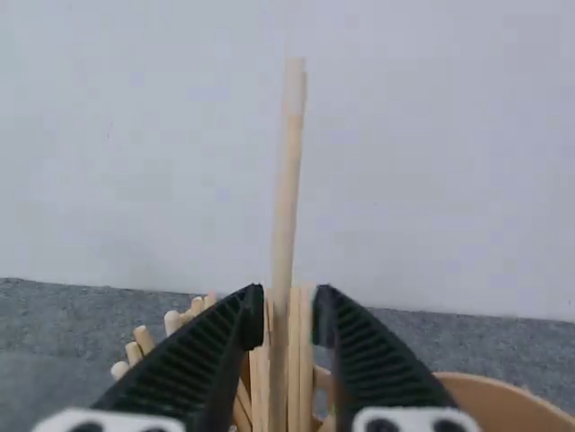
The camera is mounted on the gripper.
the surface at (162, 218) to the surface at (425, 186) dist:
27.0 cm
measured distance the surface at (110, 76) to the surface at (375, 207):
27.5 cm
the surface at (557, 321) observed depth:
46.1 cm
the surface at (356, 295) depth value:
45.9 cm
